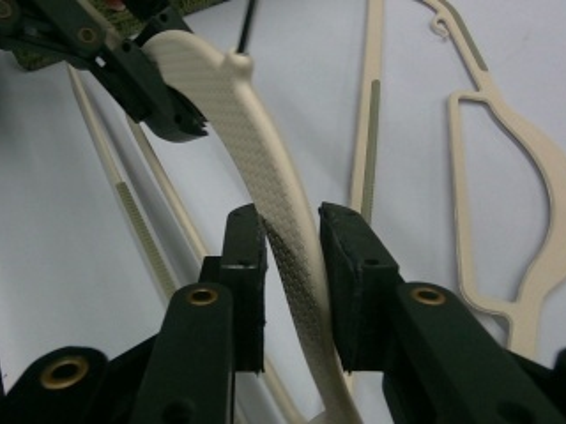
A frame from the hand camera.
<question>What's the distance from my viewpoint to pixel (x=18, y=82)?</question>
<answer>About 28.4 cm</answer>
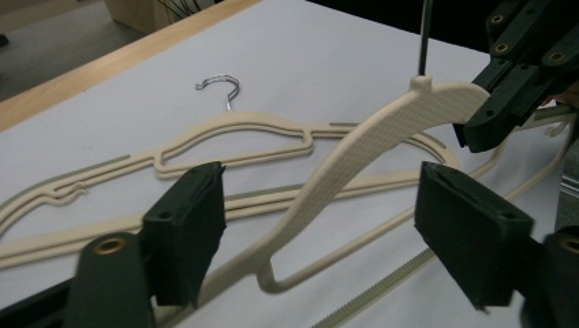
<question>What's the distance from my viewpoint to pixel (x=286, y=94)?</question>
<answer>About 36.4 cm</answer>
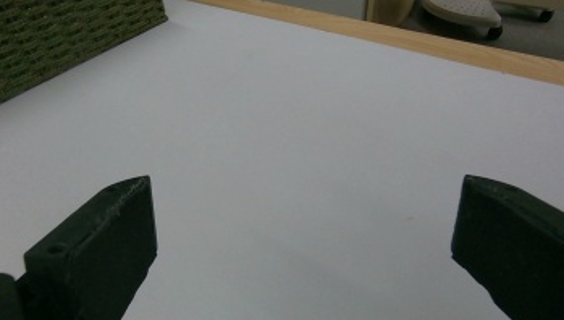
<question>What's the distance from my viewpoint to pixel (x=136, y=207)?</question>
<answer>About 8.3 cm</answer>
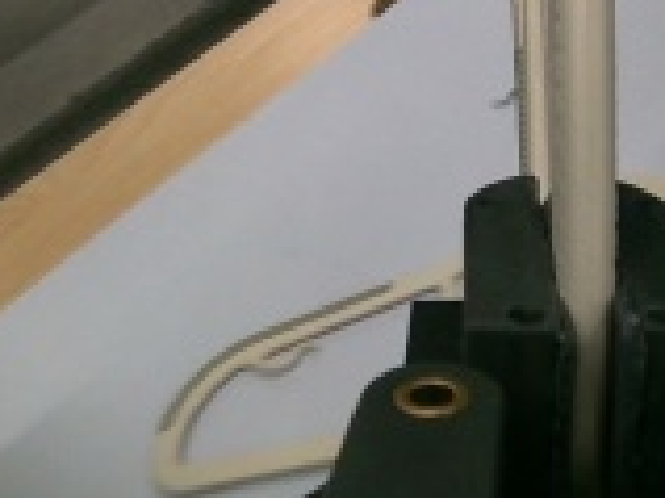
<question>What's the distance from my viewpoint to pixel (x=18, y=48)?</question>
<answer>About 173.4 cm</answer>
